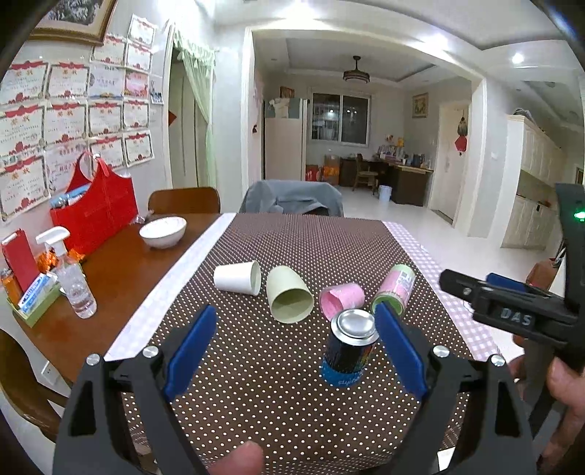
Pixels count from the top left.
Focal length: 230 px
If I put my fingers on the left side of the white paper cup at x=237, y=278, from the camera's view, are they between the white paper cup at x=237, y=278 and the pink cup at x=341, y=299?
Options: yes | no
no
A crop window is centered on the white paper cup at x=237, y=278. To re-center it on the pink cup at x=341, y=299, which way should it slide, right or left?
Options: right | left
right
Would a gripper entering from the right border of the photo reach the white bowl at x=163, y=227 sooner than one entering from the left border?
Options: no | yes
no
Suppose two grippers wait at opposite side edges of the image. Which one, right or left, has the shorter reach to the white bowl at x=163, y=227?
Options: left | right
left
